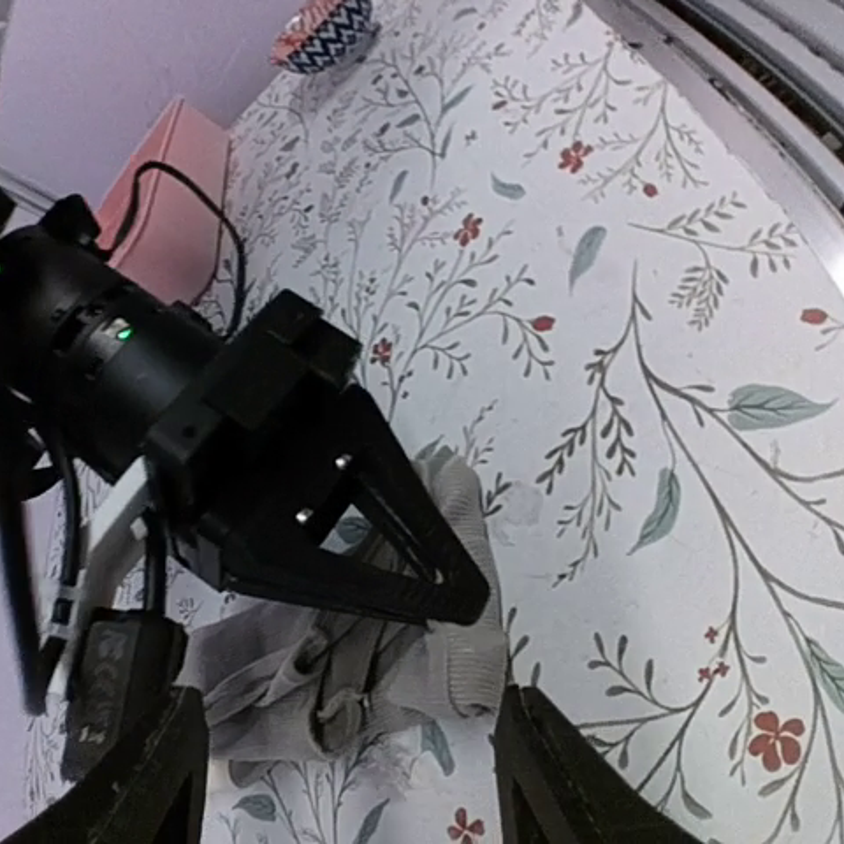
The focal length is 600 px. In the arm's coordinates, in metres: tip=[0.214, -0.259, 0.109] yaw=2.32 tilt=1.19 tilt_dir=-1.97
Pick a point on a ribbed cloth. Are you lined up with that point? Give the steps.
Ribbed cloth: at (298, 681)
Where the gripper would land if it went straight down: (595, 715)
Gap right in the picture ≈ -0.108 m
Gap up in the picture ≈ 0.023 m
Picture right, in the arm's axes = (cos(yaw), sin(yaw)) = (cos(2.32), sin(2.32)) = (-0.681, 0.732)
Picture up, in the arm's axes = (-sin(yaw), cos(yaw)) = (-0.732, -0.681)
Move = gap right × picture right + gap up × picture up = -0.108 × (-0.681, 0.732) + 0.023 × (-0.732, -0.681) = (0.057, -0.095) m
New position = tip + move = (0.214, -0.259) + (0.057, -0.095) = (0.271, -0.354) m
Length of the move = √(0.057² + (-0.095)²) = 0.111 m
Lined up (within 0.02 m)? 0.111 ≥ 0.02, so no
